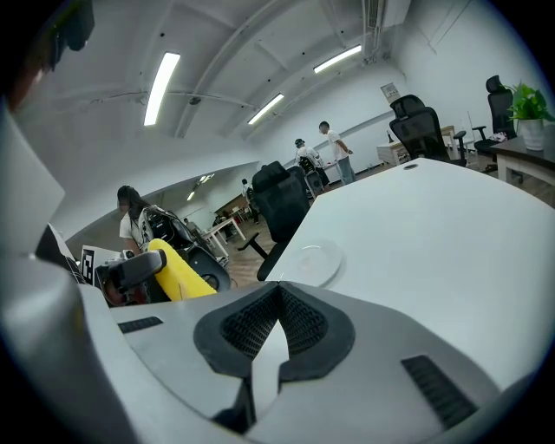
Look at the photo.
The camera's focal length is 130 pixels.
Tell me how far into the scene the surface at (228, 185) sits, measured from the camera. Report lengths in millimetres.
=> Its depth is about 6044 millimetres.
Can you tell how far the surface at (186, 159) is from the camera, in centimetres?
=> About 285.8 centimetres from the camera.
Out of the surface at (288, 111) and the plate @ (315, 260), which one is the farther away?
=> The surface at (288, 111).
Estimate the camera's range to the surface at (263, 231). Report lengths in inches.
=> I'd estimate 139.3 inches.
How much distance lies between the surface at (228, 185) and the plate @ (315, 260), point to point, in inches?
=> Somewhere around 255.9 inches.
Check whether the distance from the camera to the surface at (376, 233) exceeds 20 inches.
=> no
